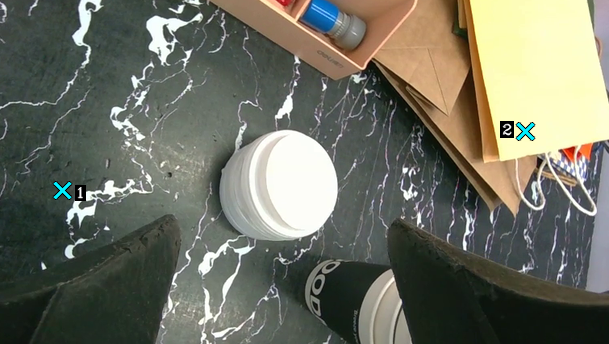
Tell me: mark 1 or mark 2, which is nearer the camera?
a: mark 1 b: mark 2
a
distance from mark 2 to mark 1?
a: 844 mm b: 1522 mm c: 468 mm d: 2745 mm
c
